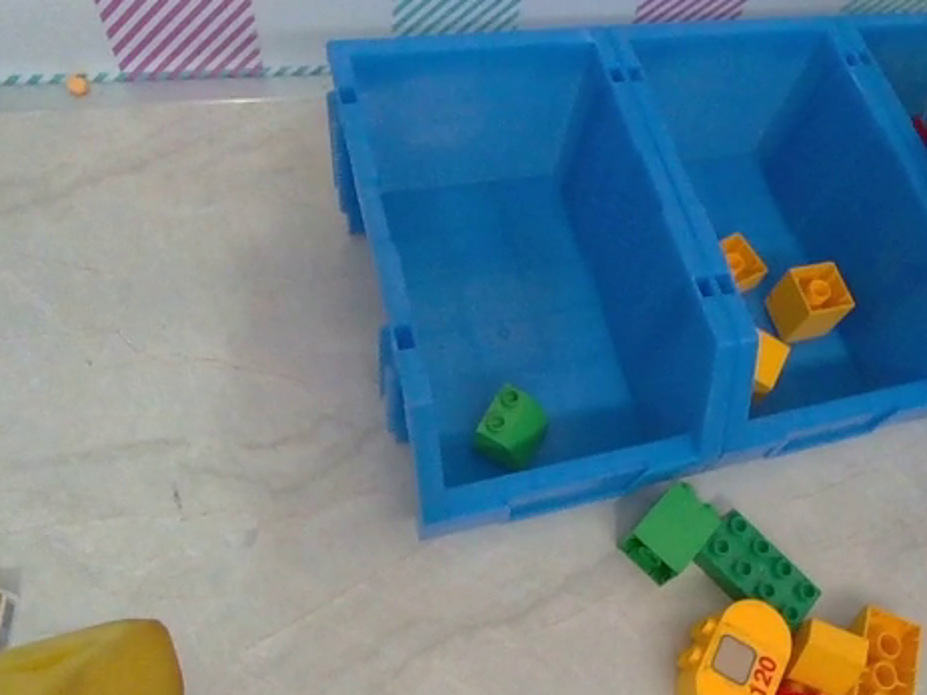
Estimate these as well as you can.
Are my fingertips within 200 millimeters of the green brick? no
left or right for the tray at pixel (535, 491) left
